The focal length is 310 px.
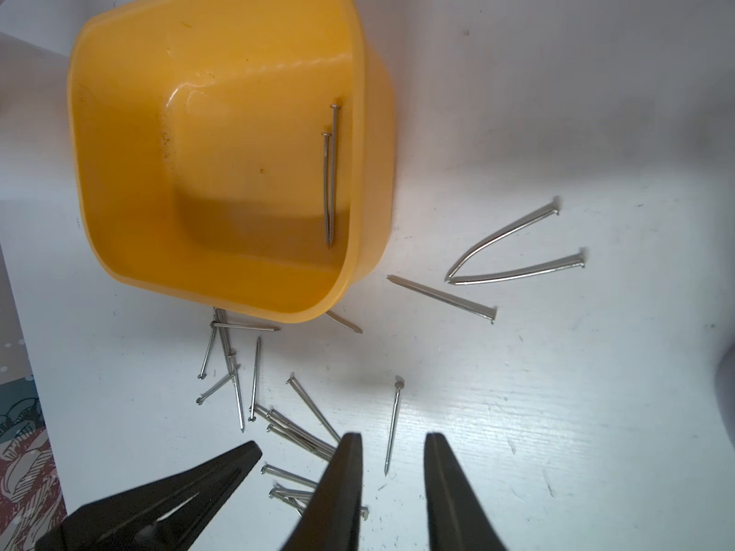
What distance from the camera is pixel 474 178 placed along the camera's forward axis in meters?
0.180

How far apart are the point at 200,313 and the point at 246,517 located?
0.655 ft

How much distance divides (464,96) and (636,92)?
0.274 ft

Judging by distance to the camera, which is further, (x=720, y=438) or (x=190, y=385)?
(x=190, y=385)

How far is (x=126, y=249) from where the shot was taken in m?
0.256

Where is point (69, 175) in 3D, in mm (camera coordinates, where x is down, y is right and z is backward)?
(-74, -235, -263)

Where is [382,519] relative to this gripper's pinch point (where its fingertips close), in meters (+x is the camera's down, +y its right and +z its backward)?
(0.132, 0.005, -0.153)

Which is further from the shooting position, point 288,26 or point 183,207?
point 183,207

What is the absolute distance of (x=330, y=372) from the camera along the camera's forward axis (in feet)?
0.823

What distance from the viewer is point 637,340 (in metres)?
0.154

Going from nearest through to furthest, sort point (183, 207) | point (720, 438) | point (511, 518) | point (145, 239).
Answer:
point (720, 438) < point (511, 518) < point (145, 239) < point (183, 207)

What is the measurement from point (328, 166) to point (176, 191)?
162mm

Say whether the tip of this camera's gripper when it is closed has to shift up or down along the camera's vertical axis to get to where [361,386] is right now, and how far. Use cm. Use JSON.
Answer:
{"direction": "down", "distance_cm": 3.0}

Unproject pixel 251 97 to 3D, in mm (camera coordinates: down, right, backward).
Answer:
(-127, -87, -242)

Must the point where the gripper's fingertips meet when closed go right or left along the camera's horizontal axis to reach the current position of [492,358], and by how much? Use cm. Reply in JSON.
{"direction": "right", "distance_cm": 7.2}

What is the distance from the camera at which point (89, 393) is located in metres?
0.442

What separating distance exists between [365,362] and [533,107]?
0.187m

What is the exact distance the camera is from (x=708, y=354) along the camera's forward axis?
14.1cm

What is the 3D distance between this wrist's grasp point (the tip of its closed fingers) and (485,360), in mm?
119

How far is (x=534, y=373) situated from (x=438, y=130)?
149 mm

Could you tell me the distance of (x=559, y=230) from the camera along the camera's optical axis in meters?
0.163

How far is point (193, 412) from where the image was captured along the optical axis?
34.2 cm

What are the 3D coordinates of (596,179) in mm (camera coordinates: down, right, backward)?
(-47, 120, -152)

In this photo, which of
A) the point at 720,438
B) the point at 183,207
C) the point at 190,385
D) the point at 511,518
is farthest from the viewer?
the point at 190,385

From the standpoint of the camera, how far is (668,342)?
14.8 centimetres

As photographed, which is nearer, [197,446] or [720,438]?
[720,438]

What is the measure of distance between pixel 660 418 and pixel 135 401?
0.497 meters
